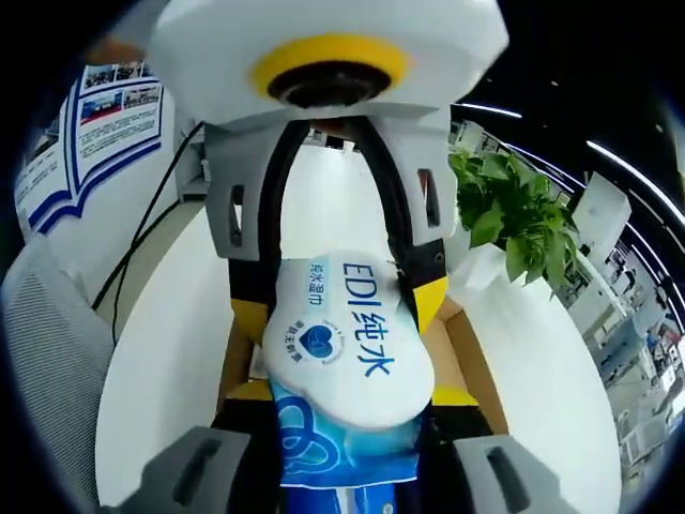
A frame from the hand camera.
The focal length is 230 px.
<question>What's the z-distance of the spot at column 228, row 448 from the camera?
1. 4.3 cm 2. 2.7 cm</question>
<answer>1</answer>
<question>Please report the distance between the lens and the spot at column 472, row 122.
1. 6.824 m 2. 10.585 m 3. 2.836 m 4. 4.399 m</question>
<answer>4</answer>
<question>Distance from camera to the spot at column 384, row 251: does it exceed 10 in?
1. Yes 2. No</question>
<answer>1</answer>
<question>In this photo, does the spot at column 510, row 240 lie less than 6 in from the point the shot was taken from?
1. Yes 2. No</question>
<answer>2</answer>
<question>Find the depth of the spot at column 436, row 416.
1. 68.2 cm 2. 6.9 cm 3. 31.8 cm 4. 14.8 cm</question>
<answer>2</answer>
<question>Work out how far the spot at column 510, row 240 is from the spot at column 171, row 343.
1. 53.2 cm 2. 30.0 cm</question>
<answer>1</answer>
